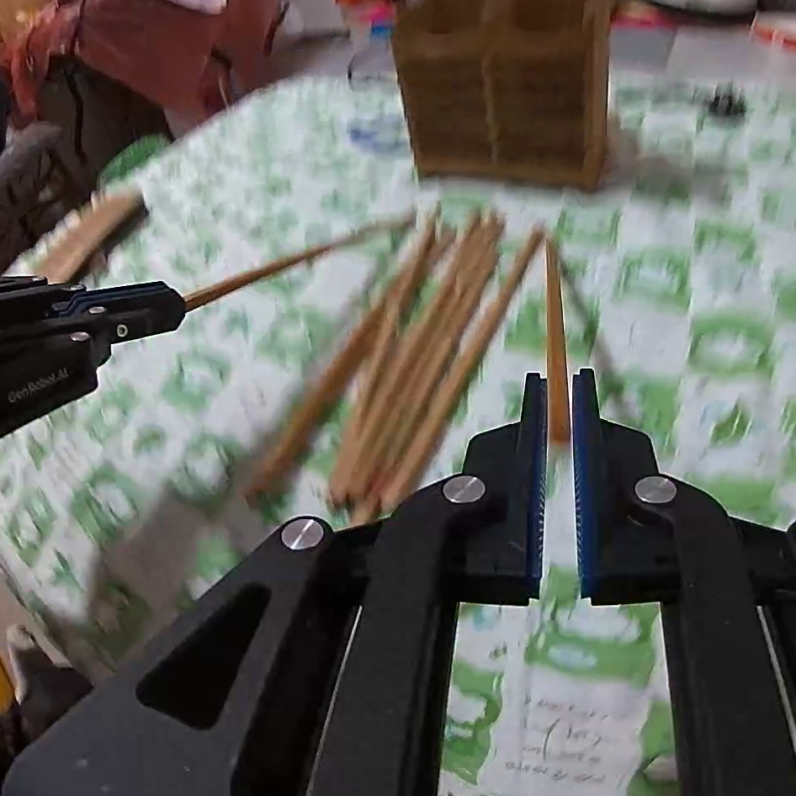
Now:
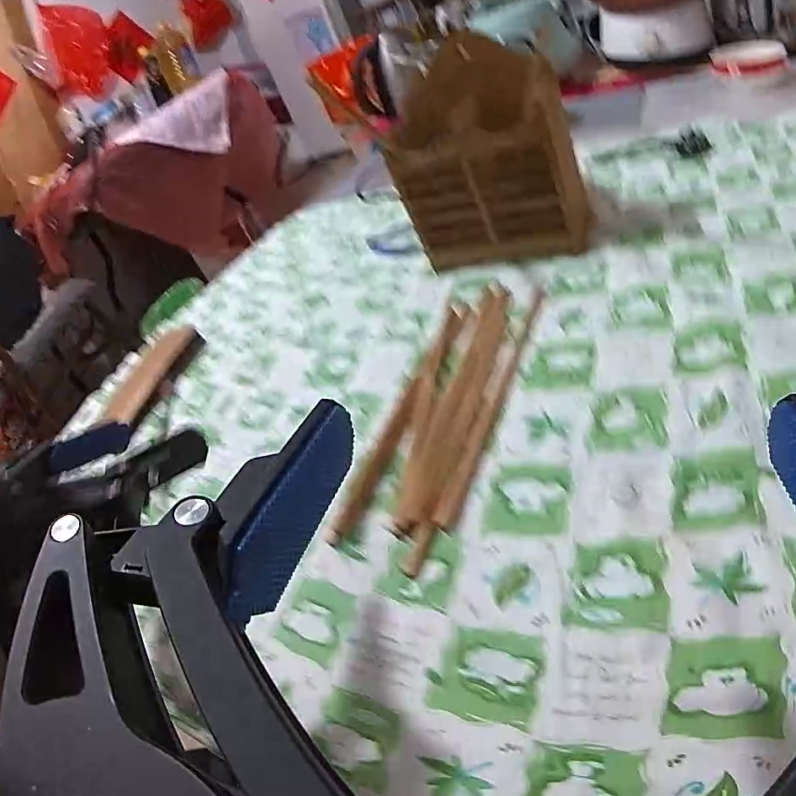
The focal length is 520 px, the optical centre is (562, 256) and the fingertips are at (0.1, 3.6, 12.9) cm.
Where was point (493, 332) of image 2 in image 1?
[479, 268]
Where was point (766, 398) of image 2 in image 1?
[789, 423]
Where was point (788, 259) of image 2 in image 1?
out of view
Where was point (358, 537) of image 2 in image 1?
[283, 498]
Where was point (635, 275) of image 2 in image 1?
[652, 236]
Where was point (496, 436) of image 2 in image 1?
[466, 401]
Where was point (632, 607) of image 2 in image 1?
[611, 652]
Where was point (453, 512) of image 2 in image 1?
[403, 490]
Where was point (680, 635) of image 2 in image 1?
[663, 695]
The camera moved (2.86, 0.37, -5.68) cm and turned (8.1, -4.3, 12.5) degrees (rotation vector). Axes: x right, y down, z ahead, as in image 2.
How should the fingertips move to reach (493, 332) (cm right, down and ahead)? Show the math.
Match in image 1: (479, 268)
Lens distortion: small
Corrected for the turn = (479, 268) rotated by (-8.1, 4.3, -12.5) degrees = (530, 355)
Disparity in x = 530 - 493 = 37 px
Pixels from centre = 530 - 562 = -32 px
Depth = (focal length × move right - pixels from centre × move ahead) / disparity = (520 × 2.86 - (-32) × (-5.68)) / 37 = (1487.2 - 181.76) / 37 = 1305.44 / 37 = 35.3 cm
Right of the camera = (x - centre x) × depth / focal length = (493 - 562) × 35.3 / 520 = -4.7 cm
Down from the camera = (y - centre y) × depth / focal length = (332 - 256) × 35.3 / 520 = 5.2 cm
Offset = (right, down, depth) - fingertips = (-4.7, 5.2, 35.3) - (0.1, 3.6, 12.9) = (-4.8, 1.6, 22.4) cm
Between the fingers? no
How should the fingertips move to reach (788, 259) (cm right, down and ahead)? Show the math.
Match in image 1: out of view, so can't triangulate
Depth by eye ≈ 34.0 cm
Right of the camera ≈ 15.9 cm
Down from the camera ≈ 0.2 cm
Offset = (right, down, depth) - fingertips = (15.9, 0.2, 34.0) - (0.1, 3.6, 12.9) = (15.8, -3.4, 21.1) cm
Between the fingers? no
